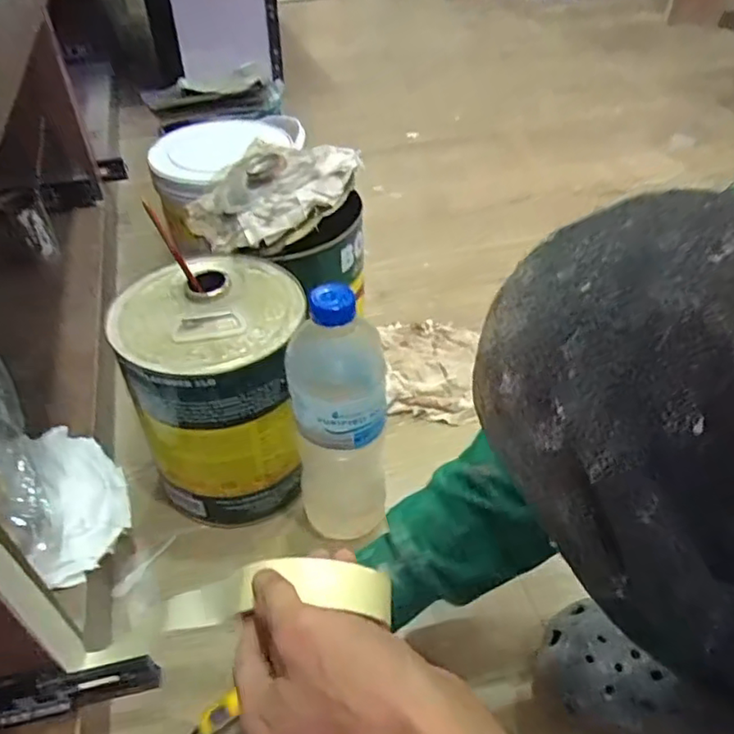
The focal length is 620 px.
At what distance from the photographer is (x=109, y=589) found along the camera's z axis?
0.54m

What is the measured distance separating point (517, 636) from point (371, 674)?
1.039 feet

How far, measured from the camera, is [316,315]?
43.0 cm

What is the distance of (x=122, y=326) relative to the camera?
498mm

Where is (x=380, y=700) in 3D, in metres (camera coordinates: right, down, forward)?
(0.005, 0.132, 0.236)

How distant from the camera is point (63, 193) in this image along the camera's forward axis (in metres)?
0.88

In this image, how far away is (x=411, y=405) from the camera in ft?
2.31

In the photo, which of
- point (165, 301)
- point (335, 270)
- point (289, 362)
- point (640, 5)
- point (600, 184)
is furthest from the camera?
point (640, 5)

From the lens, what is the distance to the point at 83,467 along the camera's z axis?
54.0 cm

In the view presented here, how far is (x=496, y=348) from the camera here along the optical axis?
0.22 meters

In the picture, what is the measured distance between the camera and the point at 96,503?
1.692ft

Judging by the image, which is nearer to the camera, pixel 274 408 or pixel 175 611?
pixel 175 611

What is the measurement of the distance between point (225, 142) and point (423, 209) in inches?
17.53

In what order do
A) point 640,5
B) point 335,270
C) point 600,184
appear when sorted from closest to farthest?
point 335,270 < point 600,184 < point 640,5

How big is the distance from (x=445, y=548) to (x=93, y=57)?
4.918 ft

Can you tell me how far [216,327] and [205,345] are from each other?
2.2cm

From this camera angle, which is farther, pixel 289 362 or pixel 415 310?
pixel 415 310

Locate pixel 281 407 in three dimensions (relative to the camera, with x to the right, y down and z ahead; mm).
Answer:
(-73, 34, 518)

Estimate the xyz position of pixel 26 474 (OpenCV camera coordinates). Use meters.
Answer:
(-0.280, 0.088, 0.488)

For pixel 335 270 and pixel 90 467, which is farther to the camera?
pixel 335 270

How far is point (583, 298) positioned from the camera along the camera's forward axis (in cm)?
18.9

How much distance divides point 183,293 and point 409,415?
29.0 centimetres

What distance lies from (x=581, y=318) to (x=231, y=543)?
1.575 feet
